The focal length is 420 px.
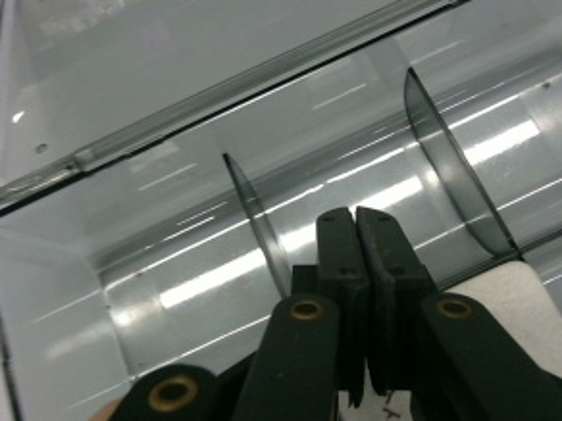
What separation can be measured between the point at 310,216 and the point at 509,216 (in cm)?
6.3

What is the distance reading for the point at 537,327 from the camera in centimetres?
9.3

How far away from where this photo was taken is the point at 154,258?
146 mm

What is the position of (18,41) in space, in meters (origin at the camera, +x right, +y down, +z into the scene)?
(-0.105, -0.068, 0.178)

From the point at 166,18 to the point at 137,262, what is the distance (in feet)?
0.32

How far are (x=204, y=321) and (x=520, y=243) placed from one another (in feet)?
0.34

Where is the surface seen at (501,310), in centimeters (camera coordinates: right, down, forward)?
(5.3, 2.4, 9.6)

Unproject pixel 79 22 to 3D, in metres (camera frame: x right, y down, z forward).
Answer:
(-0.081, -0.077, 0.177)

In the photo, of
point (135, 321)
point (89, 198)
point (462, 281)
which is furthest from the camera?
point (135, 321)

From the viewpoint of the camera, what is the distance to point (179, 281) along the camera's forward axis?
0.468ft

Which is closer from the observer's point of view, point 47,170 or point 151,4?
point 47,170

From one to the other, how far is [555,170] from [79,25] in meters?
0.19

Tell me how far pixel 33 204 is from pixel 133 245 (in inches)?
1.51

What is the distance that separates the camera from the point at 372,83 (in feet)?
0.40

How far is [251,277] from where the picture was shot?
138 mm

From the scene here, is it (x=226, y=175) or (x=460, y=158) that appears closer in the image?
(x=460, y=158)

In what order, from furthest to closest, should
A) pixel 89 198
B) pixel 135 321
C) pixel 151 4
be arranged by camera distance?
pixel 151 4, pixel 135 321, pixel 89 198

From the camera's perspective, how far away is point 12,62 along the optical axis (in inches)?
6.85

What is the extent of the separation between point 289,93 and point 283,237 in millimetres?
48

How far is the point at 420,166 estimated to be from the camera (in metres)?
0.14

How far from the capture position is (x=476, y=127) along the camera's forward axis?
0.442 ft

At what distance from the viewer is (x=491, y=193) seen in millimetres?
129

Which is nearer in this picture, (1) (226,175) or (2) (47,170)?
(2) (47,170)
